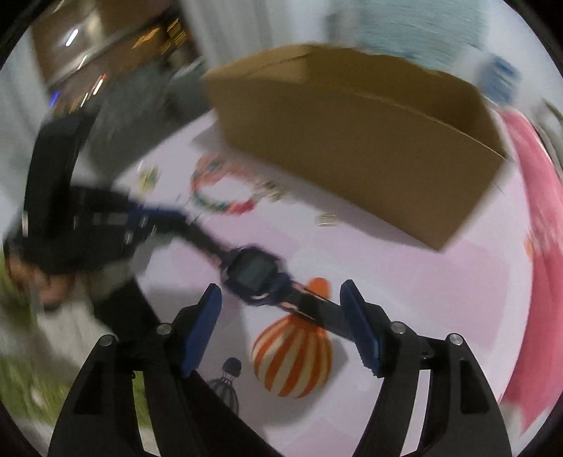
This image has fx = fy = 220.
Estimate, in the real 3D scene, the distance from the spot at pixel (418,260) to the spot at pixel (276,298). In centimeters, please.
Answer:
Roughly 13.2 cm.
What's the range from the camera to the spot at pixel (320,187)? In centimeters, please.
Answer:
Roughly 22.7 cm.
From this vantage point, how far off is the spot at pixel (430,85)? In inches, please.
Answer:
Maybe 7.9 in.
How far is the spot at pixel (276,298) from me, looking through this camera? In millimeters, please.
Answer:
Approximately 157 mm.
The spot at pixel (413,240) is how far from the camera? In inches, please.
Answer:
The spot at pixel (413,240) sits about 7.0 in away.
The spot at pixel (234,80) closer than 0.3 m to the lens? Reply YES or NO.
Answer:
YES.
